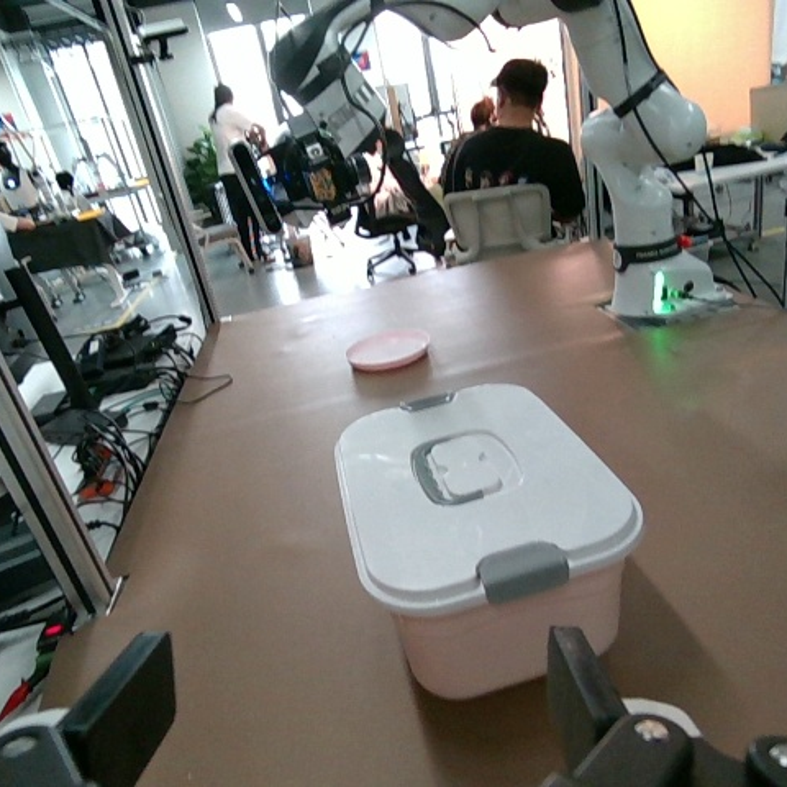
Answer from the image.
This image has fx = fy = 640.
Query: In this wrist-cam shot, is the box seen at column 494, row 532 on the left or the right side of the fingers?
Result: right
Query: How far should I advance the hand so its fingertips are level with the box seen at column 494, row 532 in m? Just the number.
Result: 0.344
